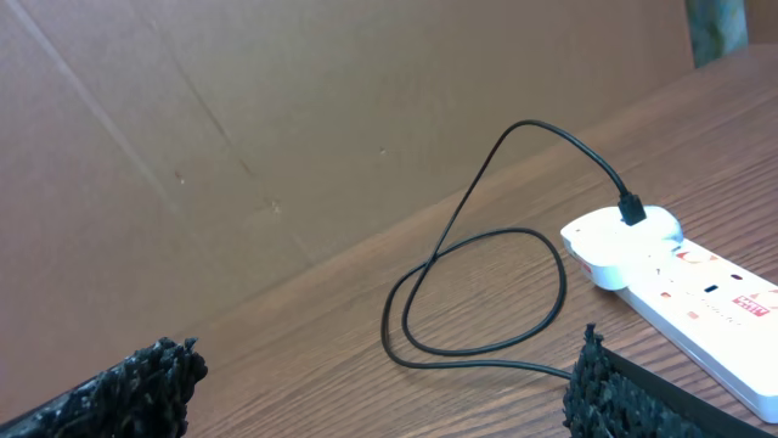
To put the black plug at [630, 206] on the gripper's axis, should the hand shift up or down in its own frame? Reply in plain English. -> For pointing at the black plug at [630, 206], the required vertical shift in gripper coordinates is down.
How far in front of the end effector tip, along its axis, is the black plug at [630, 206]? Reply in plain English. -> Measured along the approach axis, the fingertips are short of the black plug at [630, 206] by 18.6 cm.
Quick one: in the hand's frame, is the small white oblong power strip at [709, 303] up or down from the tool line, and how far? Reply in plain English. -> The gripper's vertical error to the small white oblong power strip at [709, 303], expressed in its own frame, is 7.8 cm down.
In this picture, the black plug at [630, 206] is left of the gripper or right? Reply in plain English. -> In the photo, the black plug at [630, 206] is found to the right of the gripper.
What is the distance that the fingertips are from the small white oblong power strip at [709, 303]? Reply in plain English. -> Measured from the fingertips, the small white oblong power strip at [709, 303] is 25.0 cm away.
